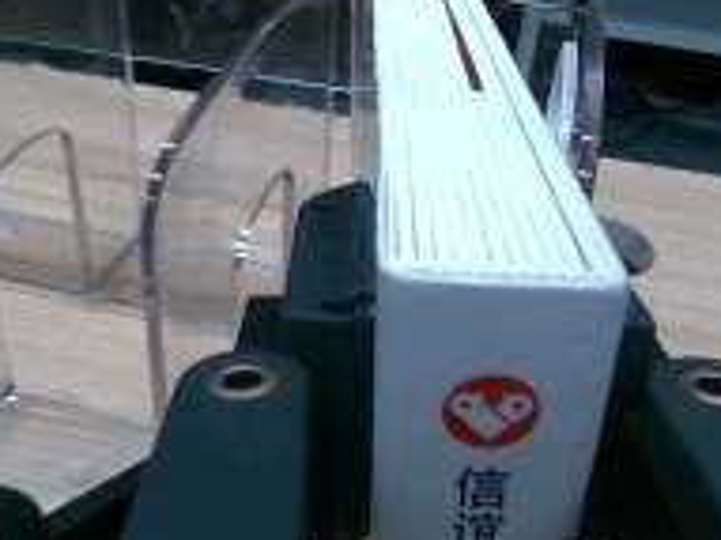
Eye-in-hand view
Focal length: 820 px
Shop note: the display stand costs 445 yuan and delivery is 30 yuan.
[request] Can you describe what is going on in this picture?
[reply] A dark gripper is holding a thick white book upright, with its spine facing the camera. The spine has a round red logo with Chinese characters below it. Behind it are clear plastic dividers on a light wood-grain surface.
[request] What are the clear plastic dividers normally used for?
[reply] Keeping items upright and separated
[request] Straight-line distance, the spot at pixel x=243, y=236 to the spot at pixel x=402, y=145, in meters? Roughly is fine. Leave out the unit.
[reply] 0.14
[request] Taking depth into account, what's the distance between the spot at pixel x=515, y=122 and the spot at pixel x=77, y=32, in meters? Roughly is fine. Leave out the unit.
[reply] 0.22
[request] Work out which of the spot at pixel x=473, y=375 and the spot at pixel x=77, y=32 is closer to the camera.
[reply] spot at pixel x=473, y=375
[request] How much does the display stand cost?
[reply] The display stand costs 445 yuan.
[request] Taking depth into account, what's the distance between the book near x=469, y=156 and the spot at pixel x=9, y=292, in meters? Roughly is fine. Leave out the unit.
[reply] 0.28
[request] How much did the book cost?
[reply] I can't tell what the book cost from the photo.
